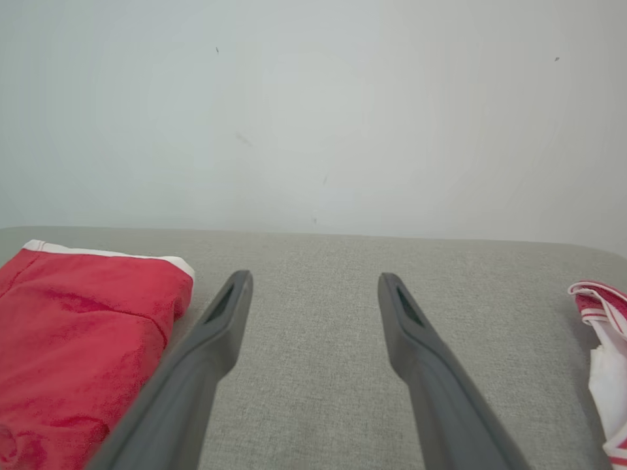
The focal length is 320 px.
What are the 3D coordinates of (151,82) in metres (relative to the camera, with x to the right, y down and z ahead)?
(-0.298, -0.281, 0.587)

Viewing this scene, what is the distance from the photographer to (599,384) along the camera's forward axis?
0.185 metres

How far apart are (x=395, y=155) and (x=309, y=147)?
15.7cm

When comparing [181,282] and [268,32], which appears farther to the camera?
[268,32]

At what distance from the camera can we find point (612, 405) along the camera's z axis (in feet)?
0.566

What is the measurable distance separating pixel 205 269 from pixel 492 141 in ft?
1.605

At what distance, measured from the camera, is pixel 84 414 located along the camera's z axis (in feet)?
0.567

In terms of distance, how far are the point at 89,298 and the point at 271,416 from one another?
15.1 cm

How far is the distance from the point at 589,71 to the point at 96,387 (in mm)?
670

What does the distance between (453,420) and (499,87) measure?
1.836 feet

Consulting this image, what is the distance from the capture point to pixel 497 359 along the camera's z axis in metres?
0.227

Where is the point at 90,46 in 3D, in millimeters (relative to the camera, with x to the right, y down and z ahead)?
(-405, -343, 570)

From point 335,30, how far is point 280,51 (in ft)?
0.310

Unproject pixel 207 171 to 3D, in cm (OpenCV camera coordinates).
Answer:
(-21.9, -13.1, 66.4)

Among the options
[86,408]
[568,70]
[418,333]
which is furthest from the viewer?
[568,70]

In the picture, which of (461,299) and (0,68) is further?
(0,68)

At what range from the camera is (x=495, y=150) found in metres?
0.532

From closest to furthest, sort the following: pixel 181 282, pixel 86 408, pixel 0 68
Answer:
pixel 86 408 < pixel 181 282 < pixel 0 68

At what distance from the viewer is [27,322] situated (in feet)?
0.726

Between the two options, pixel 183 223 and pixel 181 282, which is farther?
pixel 183 223

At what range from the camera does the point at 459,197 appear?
58.8 cm

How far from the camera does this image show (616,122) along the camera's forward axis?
47.1cm

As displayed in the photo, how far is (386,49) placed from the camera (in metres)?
0.488
